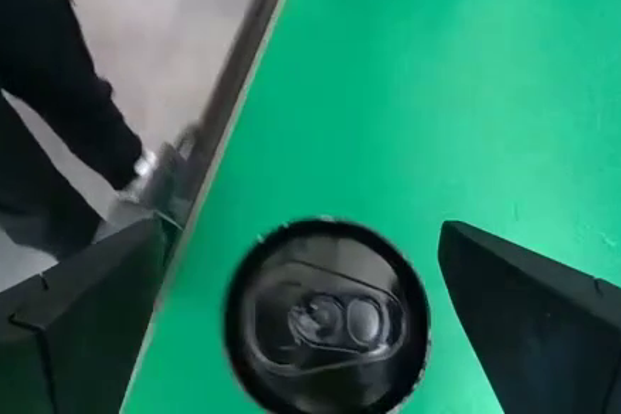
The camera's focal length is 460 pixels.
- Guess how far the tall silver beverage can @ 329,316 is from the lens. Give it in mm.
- 117 millimetres
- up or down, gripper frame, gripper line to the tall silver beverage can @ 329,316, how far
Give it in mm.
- Down 23 millimetres
